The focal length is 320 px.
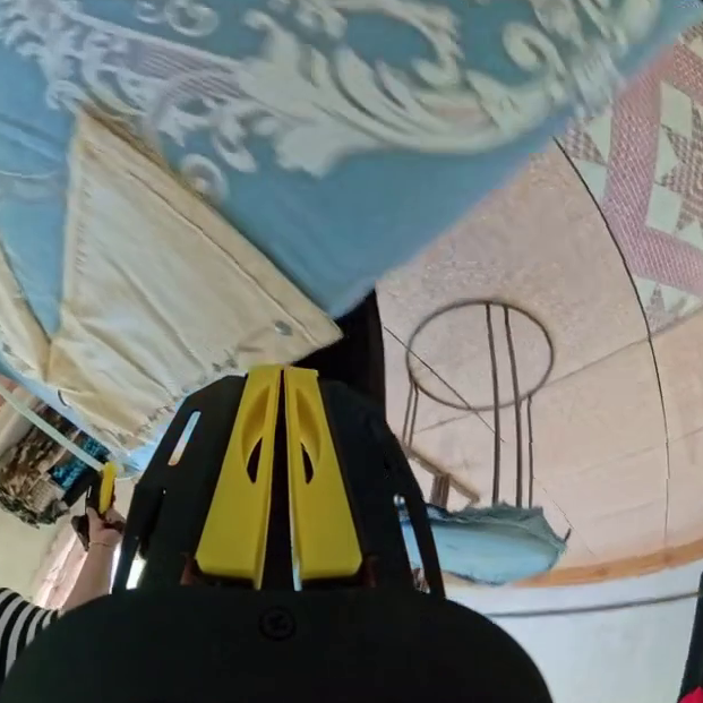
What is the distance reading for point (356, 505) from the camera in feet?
0.230

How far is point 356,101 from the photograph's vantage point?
0.421 ft

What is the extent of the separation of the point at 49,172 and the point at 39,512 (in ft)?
8.425

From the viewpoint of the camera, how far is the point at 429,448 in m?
1.373

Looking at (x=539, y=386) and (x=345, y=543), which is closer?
(x=345, y=543)

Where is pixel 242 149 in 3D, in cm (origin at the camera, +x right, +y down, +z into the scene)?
(-5.7, -11.9, 15.8)

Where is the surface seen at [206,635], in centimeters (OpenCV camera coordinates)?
(-2.1, 4.6, 3.4)

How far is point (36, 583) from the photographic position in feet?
4.404

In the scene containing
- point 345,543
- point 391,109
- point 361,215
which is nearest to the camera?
point 345,543

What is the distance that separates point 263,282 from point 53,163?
235 mm

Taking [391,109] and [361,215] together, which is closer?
[391,109]

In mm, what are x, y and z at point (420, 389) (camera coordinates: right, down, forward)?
(250, 133, 1135)

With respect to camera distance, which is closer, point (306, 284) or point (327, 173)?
point (327, 173)

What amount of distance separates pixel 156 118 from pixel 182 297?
0.150 meters

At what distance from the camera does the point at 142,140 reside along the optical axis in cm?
15.9

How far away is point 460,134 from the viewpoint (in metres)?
0.132

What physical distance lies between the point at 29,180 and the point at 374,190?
34.9cm

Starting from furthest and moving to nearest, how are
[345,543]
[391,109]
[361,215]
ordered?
1. [361,215]
2. [391,109]
3. [345,543]

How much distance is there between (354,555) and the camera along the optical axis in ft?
0.194

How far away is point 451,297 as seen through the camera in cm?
86.2

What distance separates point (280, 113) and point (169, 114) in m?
0.077

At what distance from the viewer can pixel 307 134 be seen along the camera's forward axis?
0.146 m

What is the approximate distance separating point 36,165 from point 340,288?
0.321 m
